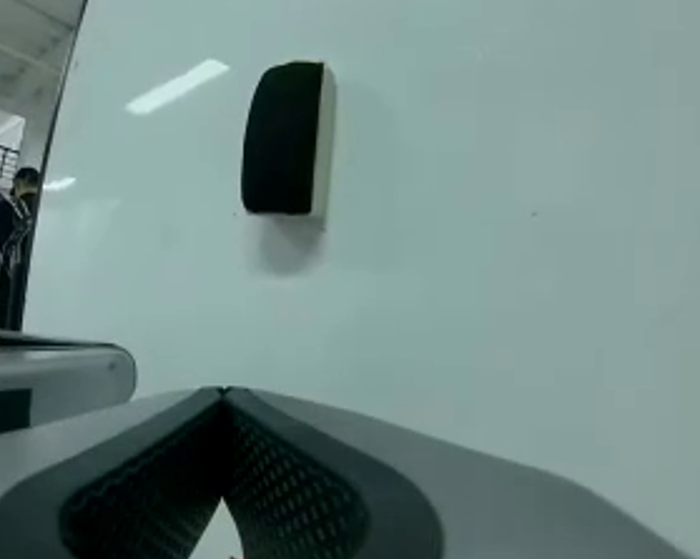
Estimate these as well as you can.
does the point at (126, 490) exceed 3 centimeters in distance from the camera
Return a boolean.
true
Compare the depth of the eraser at (284, 136) and the point at (249, 404); which is closer to the camera?
It's the point at (249, 404).
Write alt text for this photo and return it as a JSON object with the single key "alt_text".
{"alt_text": "A black and white eraser on a glossy whiteboard, seen from above a gripper's textured dark fingers, with a person in the background at the left edge."}
How far from the camera would you say the point at (395, 251) is? Round it.
The camera is 23 centimeters from the point at (395, 251).
I'd like to know the distance between the point at (126, 490) and the point at (289, 21). Round it.
They're about 33 centimeters apart.
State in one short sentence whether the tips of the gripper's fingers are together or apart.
The tips of the gripper's fingers are together.
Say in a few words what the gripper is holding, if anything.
Nothing
